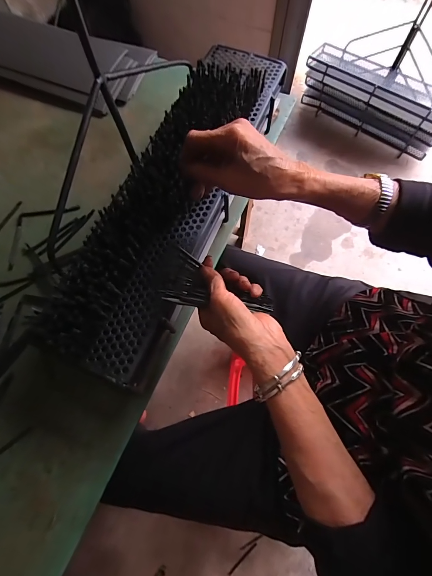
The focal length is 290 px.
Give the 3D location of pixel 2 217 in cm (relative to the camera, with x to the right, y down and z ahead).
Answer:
(-38.7, -12.7, 52.7)

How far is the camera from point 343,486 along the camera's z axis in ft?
0.84

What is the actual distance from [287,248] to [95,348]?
0.97 m

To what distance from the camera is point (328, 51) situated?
1260 millimetres

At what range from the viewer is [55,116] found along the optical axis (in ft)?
1.98

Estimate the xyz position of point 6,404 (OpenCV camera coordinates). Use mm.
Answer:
(-295, 164, 409)

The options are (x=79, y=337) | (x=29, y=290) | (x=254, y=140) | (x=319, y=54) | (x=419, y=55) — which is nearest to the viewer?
(x=254, y=140)

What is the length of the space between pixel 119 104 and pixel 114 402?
59.5cm

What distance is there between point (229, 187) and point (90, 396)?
0.34 metres

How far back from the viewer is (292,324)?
49.4cm

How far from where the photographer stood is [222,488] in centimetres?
44.1

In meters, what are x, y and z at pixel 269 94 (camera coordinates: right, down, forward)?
(0.094, -0.341, 0.510)

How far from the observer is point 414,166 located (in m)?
1.30

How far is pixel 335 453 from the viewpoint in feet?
0.88

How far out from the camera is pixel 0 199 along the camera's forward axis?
21.26 inches

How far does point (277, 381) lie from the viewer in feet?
0.90

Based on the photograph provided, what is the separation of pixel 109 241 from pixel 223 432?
365 millimetres

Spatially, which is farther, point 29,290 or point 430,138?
point 430,138

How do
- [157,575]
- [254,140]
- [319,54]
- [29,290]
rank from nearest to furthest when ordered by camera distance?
[254,140] → [29,290] → [157,575] → [319,54]

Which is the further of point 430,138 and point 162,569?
point 430,138

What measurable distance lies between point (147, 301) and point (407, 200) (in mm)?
339

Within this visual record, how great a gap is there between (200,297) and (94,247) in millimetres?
146

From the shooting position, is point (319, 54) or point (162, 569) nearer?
point (162, 569)
